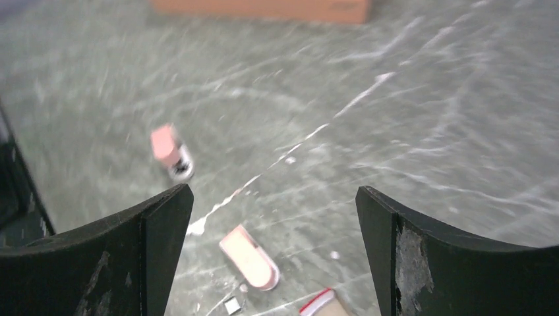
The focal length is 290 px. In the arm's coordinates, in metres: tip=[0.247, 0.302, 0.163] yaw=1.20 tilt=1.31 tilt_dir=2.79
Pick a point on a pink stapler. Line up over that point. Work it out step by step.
Pink stapler: at (249, 257)
Going straight down, the gripper lands at: (289, 240)
Offset right in the picture ≈ -0.033 m
Offset up in the picture ≈ -0.019 m
Picture right, in the arm's axes = (cos(yaw), sin(yaw)) = (cos(1.20), sin(1.20)) = (0.362, 0.932)
Picture up, in the arm's axes = (-sin(yaw), cos(yaw)) = (-0.932, 0.362)
Move = offset right × picture right + offset up × picture up = -0.033 × (0.362, 0.932) + (-0.019) × (-0.932, 0.362) = (0.006, -0.038) m
New position = tip + move = (0.247, 0.302) + (0.006, -0.038) = (0.253, 0.264) m
Length of the move = √(0.006² + (-0.038)²) = 0.038 m
Lined up before moving (within 0.02 m)? 0.038 ≥ 0.02, so no
